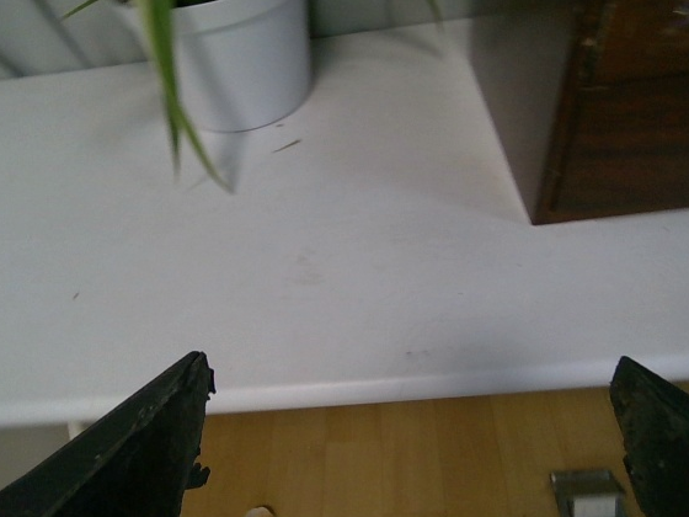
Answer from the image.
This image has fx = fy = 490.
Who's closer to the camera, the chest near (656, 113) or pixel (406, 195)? Closer: the chest near (656, 113)
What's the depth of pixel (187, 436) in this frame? I'd say 0.088 m.
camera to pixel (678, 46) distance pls Pixel (678, 46) sits about 0.254 m away.
